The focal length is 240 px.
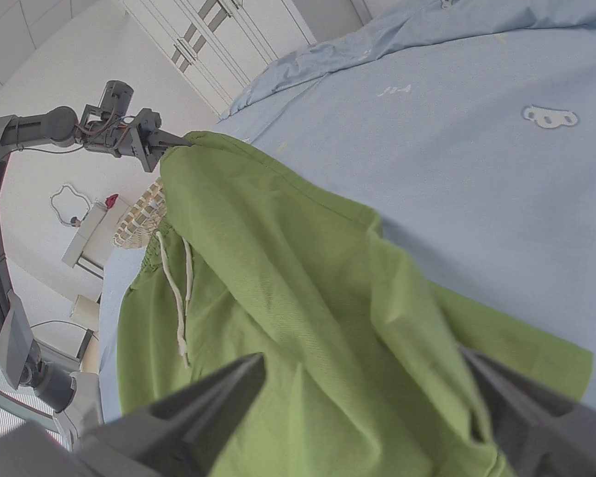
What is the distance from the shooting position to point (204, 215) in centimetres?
20.3

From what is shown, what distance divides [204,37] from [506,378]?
215.5 cm

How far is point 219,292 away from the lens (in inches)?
8.92

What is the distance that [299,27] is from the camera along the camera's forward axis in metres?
1.017

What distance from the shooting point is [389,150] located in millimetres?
221

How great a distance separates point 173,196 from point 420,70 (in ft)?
1.300

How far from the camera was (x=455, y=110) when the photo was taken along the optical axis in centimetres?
19.6

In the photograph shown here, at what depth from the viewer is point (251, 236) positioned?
178mm

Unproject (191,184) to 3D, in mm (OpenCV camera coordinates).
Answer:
(-110, -54, 239)

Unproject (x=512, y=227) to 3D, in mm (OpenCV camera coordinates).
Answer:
(128, -7, 107)

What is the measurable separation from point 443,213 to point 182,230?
0.233 metres

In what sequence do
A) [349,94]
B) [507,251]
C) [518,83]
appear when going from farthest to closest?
[349,94], [518,83], [507,251]

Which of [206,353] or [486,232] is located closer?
[486,232]

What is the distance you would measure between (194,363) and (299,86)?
0.722 metres

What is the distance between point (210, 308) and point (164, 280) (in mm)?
131

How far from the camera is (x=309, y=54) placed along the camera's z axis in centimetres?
64.7

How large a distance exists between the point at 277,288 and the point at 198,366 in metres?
0.118

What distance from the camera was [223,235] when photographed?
0.593 ft

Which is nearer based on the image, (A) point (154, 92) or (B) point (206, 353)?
(B) point (206, 353)

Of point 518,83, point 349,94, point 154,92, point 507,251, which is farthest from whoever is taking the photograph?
point 154,92

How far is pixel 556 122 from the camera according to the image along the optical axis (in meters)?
0.112

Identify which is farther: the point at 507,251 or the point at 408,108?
the point at 408,108

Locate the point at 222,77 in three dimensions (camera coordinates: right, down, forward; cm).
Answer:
(-66.3, -127.4, 171.3)
